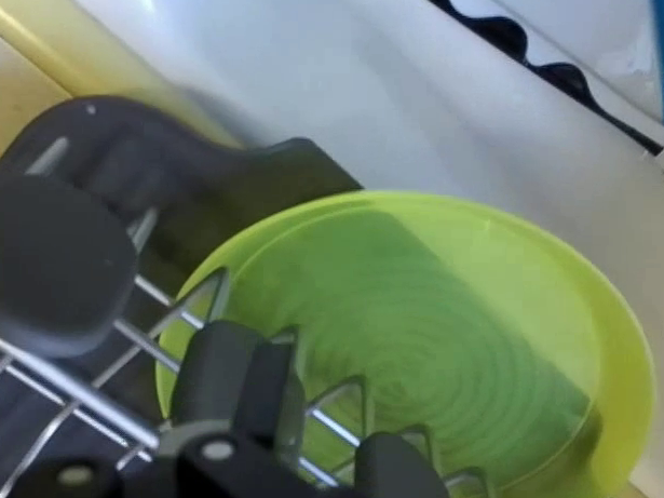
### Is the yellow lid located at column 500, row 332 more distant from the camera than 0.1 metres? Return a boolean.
true

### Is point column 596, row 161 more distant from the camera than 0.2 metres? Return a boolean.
true

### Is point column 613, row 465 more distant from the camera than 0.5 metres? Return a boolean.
false

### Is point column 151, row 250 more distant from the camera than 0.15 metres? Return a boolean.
true

